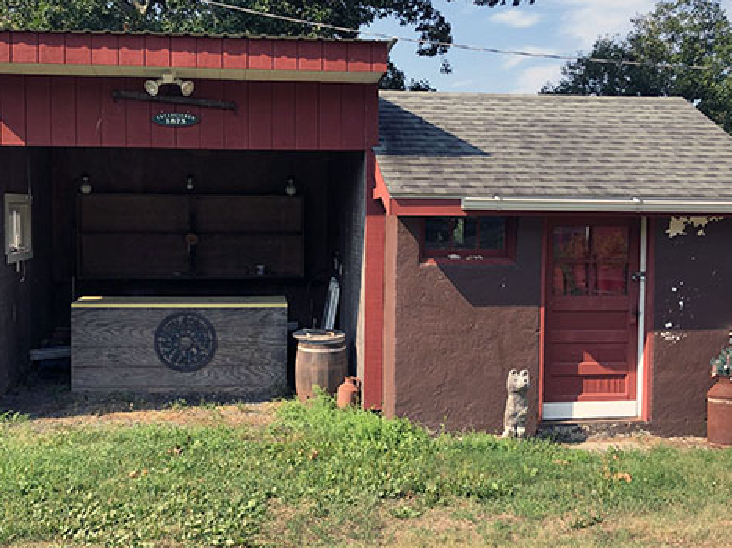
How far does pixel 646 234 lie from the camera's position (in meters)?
7.60

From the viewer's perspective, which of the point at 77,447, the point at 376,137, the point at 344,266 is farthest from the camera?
the point at 344,266

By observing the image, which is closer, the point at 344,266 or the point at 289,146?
the point at 289,146

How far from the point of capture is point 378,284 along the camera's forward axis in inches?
308

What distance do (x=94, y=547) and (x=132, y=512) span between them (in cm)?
41

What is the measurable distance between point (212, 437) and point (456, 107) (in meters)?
5.06

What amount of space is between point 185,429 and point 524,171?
4116mm

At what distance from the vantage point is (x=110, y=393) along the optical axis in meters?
8.53

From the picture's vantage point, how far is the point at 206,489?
552 centimetres

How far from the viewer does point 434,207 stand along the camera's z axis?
7033 mm

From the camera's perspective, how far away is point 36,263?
1003cm

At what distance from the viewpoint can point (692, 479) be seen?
610 centimetres

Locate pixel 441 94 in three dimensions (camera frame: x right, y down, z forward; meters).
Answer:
(0.97, -2.31, 9.84)

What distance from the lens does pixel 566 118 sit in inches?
372

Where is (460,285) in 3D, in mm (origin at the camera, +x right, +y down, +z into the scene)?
(892, 111, 7259)

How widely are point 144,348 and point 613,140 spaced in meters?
5.84

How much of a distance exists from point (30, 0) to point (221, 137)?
42.6ft

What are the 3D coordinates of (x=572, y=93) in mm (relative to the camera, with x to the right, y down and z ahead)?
(5817, -5090, 21501)

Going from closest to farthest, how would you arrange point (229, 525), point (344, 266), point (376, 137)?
point (229, 525) → point (376, 137) → point (344, 266)

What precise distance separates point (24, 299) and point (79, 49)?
370cm

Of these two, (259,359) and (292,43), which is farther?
(259,359)

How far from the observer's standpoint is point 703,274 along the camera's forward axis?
7527mm

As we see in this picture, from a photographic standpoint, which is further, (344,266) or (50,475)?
(344,266)
